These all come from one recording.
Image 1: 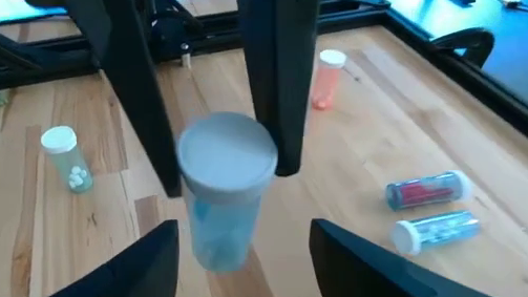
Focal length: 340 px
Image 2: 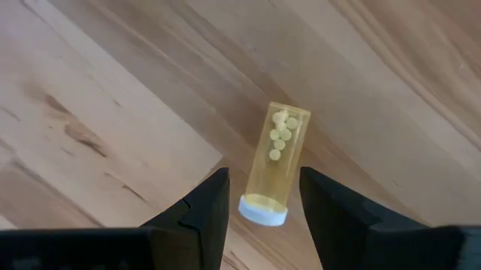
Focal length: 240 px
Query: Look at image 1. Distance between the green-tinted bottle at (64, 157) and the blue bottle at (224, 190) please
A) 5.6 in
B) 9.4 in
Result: B)
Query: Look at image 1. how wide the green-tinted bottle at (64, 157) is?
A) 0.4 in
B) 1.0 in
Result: B)
